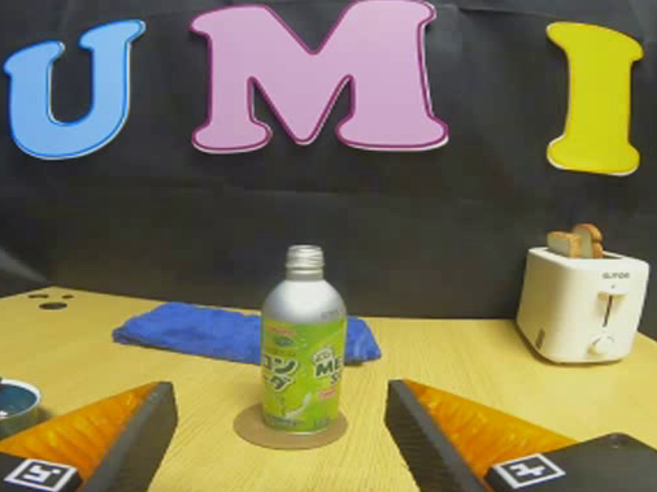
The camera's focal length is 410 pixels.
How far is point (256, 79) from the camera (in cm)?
54.2
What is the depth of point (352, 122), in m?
0.535
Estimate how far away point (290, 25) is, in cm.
51.0
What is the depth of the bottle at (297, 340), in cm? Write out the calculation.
Physical size: about 6.3 cm
Edges: (261, 340), (344, 340)
Size in pixels = 344 - 261 = 83 px
Depth = focal length * physical size / size in pixels = 410 * 6.3 / 83 = 31.1 cm
